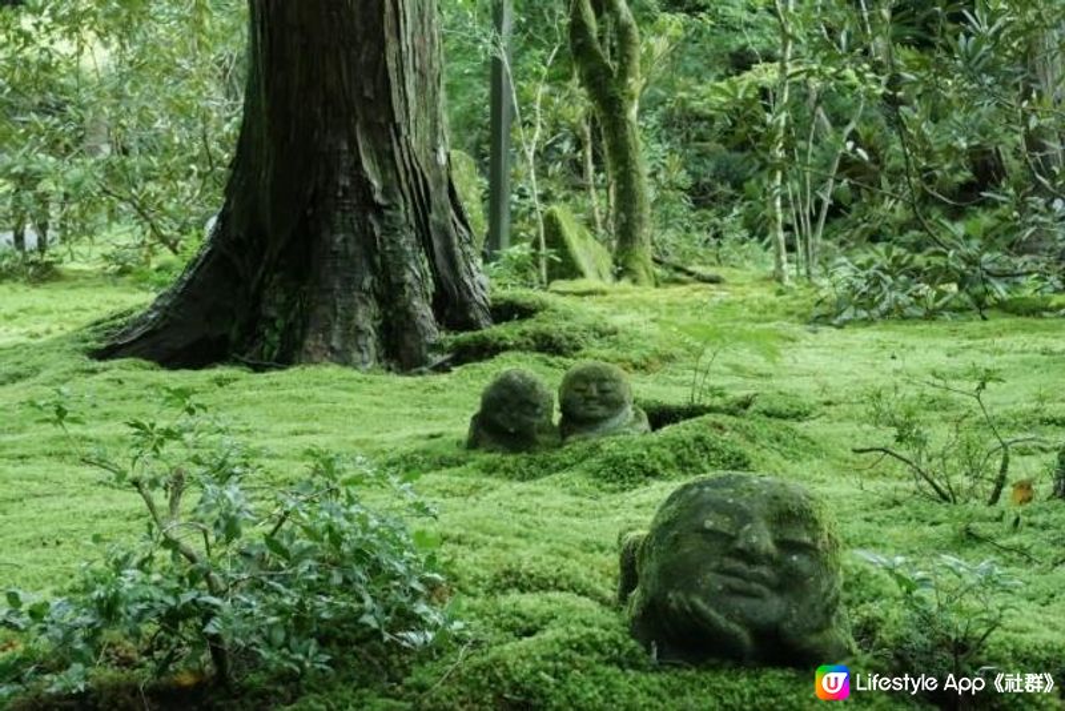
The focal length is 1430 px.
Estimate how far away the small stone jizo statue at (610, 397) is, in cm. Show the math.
Endpoints: (558, 426), (650, 426)
True size ≈ 34.4 cm
Apparent size = 650 - 558 = 92 px
Depth = focal length × true size / apparent size = 1430 × 34.4 / 92 = 534.7 cm
